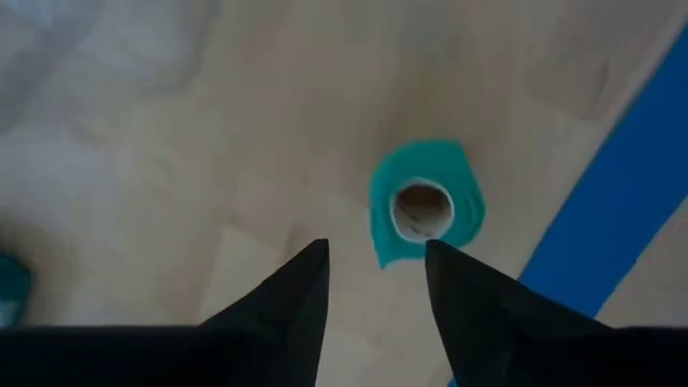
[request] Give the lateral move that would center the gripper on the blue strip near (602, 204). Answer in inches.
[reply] 4.9 inches to the right
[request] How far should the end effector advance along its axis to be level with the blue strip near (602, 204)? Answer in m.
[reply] 0.073 metres
